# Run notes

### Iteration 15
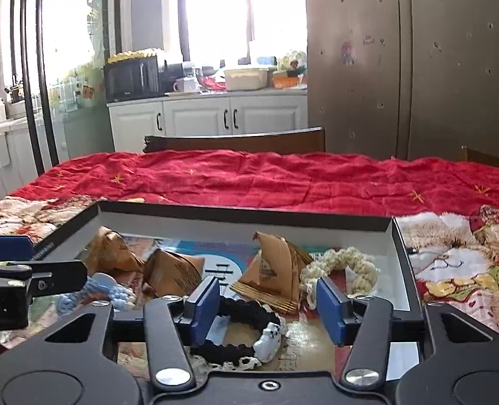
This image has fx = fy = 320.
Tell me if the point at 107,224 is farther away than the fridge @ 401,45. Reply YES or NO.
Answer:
NO
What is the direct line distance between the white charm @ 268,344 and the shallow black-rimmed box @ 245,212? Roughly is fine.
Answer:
~6in
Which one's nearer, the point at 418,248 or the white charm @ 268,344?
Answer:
The white charm @ 268,344

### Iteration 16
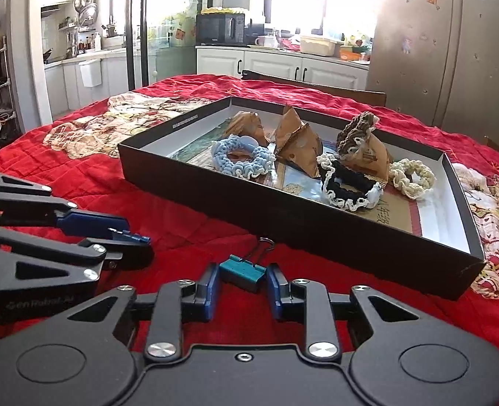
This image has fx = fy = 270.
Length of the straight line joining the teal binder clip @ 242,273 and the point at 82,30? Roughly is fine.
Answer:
~167in
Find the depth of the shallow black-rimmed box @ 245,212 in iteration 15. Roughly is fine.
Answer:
~12in
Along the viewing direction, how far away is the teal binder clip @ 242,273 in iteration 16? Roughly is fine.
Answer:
~6in
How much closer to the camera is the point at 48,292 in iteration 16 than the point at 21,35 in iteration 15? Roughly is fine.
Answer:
49in
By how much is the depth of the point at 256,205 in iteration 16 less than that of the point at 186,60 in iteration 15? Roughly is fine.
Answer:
80in
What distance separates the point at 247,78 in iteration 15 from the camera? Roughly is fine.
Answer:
~72in
